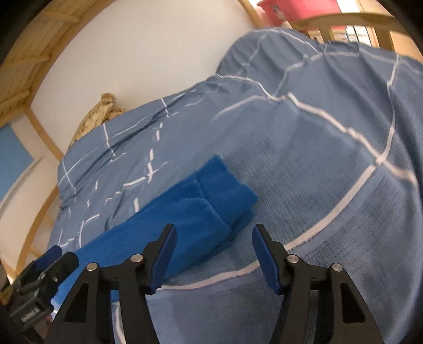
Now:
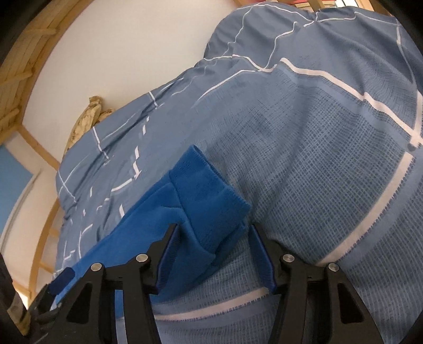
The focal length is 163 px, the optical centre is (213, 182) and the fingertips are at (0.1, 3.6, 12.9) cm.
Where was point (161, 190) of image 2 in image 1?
[187, 186]
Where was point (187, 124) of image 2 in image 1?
[203, 136]
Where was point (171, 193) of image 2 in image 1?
[195, 188]
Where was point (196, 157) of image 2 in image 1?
[219, 162]
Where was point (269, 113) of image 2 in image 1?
[274, 137]
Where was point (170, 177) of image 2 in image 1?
[196, 176]
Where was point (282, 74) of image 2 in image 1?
[287, 106]
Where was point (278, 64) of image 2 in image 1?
[285, 97]
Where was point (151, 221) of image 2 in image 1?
[174, 210]
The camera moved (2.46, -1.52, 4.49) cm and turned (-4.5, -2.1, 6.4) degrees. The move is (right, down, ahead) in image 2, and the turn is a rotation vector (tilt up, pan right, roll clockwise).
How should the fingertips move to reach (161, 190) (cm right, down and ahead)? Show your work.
In image 1: (187, 186)
Lens distortion: small
Corrected for the turn = (187, 186) rotated by (4.5, 2.1, -6.4) degrees = (193, 176)
Parallax in x = 193 − 161 = 32 px
Pixels from centre = 193 − 213 = -20 px
Depth = (focal length × move right − pixels from centre × move ahead) / parallax = (163 × 2.46 − (-20) × 4.49) / 32 = (400.98 − (-89.8)) / 32 = 490.78 / 32 = 15.3 cm
Right of the camera ≈ -5.1 cm
Down from the camera ≈ 0.8 cm
Offset = (right, down, depth) − fingertips = (-5.1, 0.8, 15.3) − (0.1, 3.6, 12.9) = (-5.2, -2.8, 2.4) cm
Between the fingers? no
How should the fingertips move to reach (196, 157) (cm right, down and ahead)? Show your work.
In image 1: (219, 162)
Lens distortion: small
Corrected for the turn = (219, 162) rotated by (4.5, 2.1, -6.4) degrees = (222, 148)
Parallax in x = 222 − 196 = 26 px
Pixels from centre = 222 − 213 = 9 px
Depth = (focal length × move right − pixels from centre × move ahead) / parallax = (163 × 2.46 − 9 × 4.49) / 26 = (400.98 − 40.41) / 26 = 360.57 / 26 = 13.9 cm
Right of the camera = (x − centre x) × depth / focal length = (196 − 213) × 13.9 / 163 = -1.4 cm
Down from the camera = (y − centre y) × depth / focal length = (157 − 182) × 13.9 / 163 = -2.1 cm
Offset = (right, down, depth) − fingertips = (-1.4, -2.1, 13.9) − (0.1, 3.6, 12.9) = (-1.5, -5.7, 1.0) cm
Between the fingers? no
